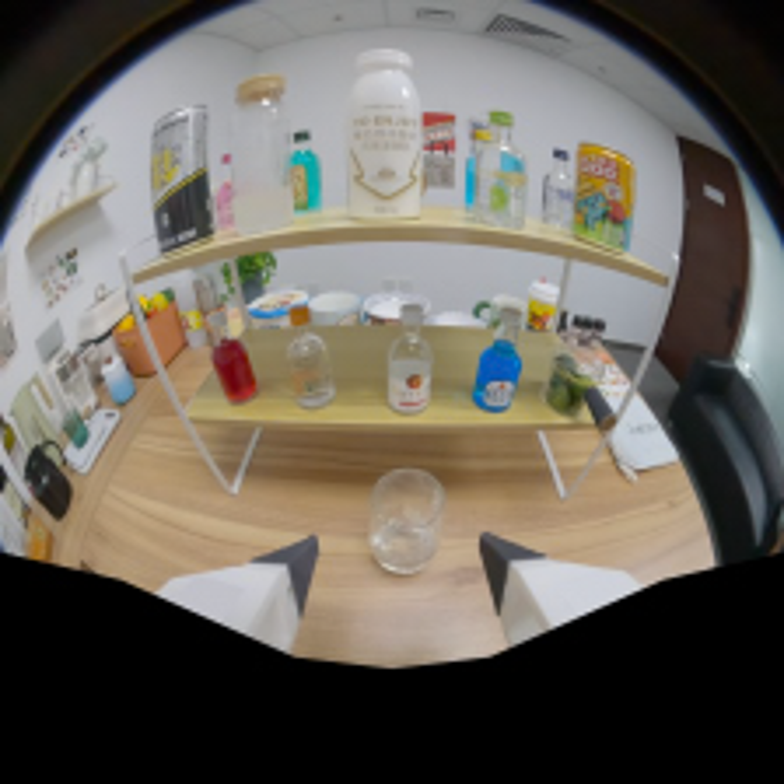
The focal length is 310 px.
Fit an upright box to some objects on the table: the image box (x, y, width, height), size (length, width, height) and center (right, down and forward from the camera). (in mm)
clear drinking glass: [368, 469, 76, 105]; [68, 62, 137]; [12, 140, 281] mm

